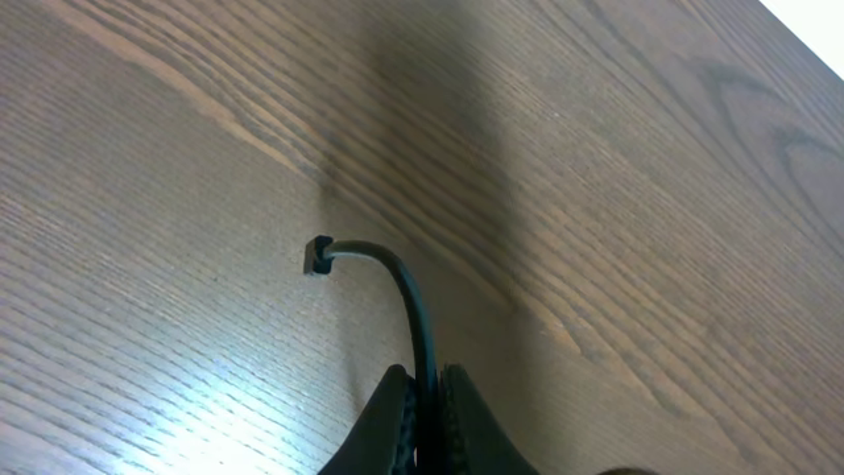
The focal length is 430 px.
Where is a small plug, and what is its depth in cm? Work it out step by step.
Pixel: (318, 264)
Endpoints: (317, 274), (319, 236)
Size in pixels = √((319 - 317)² + (274 - 236)²) = 38 px
True size ≈ 2.2 cm
Distance from the camera = focal length · true size / size in pixels = 430 · 2.2 / 38 = 24.9 cm
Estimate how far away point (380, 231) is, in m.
0.260
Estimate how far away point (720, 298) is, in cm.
33.1
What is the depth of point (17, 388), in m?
0.204
